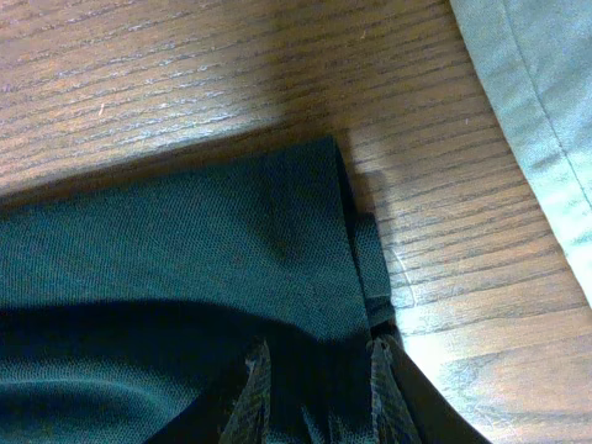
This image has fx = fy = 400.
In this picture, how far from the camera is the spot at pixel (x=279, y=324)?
13.8 cm

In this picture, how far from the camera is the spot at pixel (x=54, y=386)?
14.7 cm

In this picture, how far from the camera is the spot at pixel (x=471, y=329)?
14.7 cm

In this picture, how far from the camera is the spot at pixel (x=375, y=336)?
14.4 cm

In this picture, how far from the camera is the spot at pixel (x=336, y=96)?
11.6 cm

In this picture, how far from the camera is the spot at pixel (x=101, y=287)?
13.7 cm

